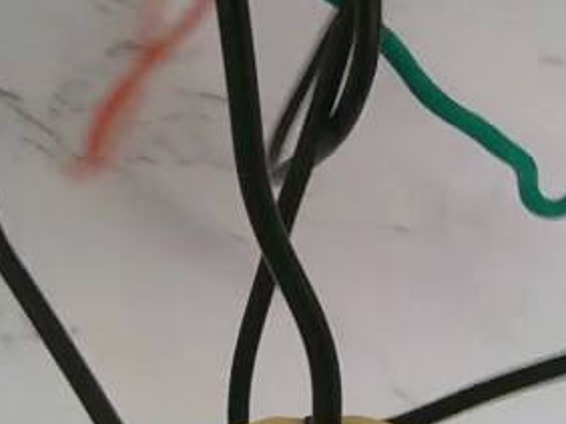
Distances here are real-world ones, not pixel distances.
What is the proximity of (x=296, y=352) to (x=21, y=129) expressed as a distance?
75 millimetres

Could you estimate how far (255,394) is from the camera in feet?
0.57

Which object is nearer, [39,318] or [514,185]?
[39,318]

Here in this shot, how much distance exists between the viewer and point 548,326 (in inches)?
7.61

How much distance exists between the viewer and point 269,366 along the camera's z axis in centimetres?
17.4

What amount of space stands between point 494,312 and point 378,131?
0.173 ft

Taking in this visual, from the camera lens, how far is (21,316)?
0.525 ft

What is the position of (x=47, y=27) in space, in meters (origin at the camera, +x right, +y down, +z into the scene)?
(-0.049, -0.038, 0.164)

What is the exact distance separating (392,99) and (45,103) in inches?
3.06

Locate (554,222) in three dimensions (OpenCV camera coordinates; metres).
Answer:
(0.069, 0.003, 0.195)

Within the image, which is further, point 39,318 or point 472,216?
point 472,216

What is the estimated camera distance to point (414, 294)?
18.4 cm

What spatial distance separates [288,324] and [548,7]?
104 mm

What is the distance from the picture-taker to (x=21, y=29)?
0.532 ft

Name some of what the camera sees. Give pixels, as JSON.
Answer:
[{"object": "teal-green cable", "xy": [552, 207]}]

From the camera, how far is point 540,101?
19.5 centimetres

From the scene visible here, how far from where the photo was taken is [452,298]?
0.612 ft
